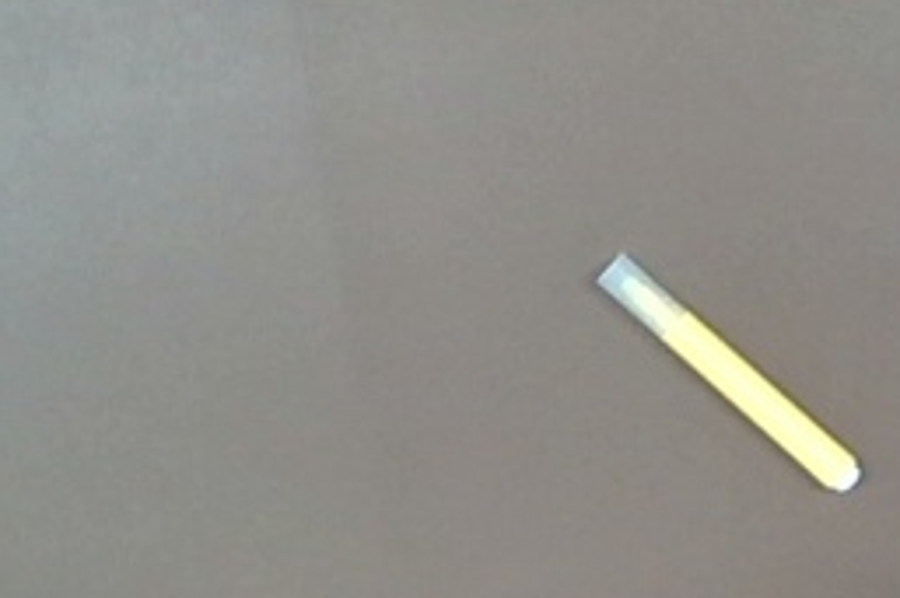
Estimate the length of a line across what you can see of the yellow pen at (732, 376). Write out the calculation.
Actual span ≈ 13.3 cm
Edge pixels: (608, 266), (854, 485)
Apparent span = √((854 − 608)² + (485 − 266)²) = 329 px
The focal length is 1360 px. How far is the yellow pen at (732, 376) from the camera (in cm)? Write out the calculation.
Distance = focal length × actual span ÷ apparent span = 1360 × 13.3 ÷ 329 = 55.0 cm
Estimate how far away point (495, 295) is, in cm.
54.9
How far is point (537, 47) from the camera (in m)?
0.535
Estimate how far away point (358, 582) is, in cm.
56.8
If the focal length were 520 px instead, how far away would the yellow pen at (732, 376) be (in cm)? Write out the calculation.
Distance = focal length × actual span ÷ apparent span = 520 × 13.3 ÷ 329 = 21.0 cm
